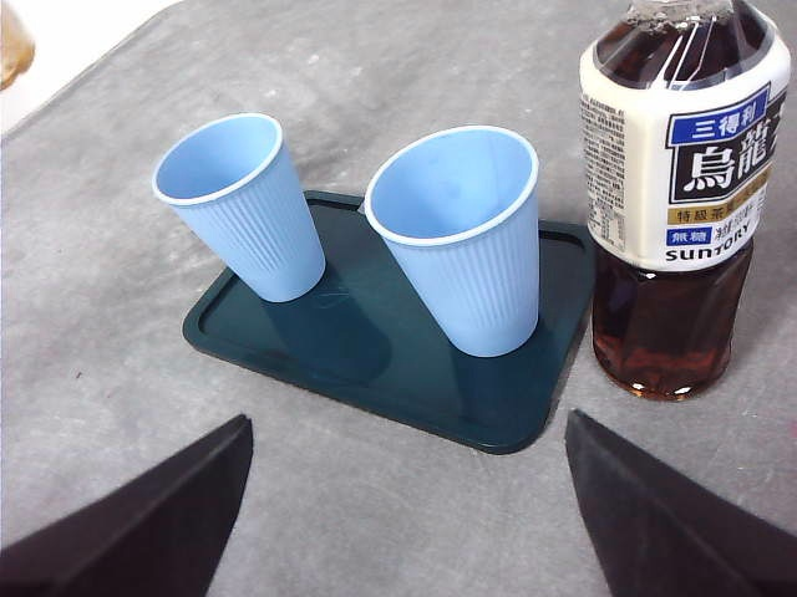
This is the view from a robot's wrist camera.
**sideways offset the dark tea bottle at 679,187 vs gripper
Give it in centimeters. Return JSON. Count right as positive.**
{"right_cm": 8.7}

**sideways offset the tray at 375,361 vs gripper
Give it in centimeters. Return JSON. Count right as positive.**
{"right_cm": -2.0}

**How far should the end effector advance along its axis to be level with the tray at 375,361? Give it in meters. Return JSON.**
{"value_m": 0.198}

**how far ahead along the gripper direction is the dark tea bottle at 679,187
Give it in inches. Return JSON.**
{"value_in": 3.1}

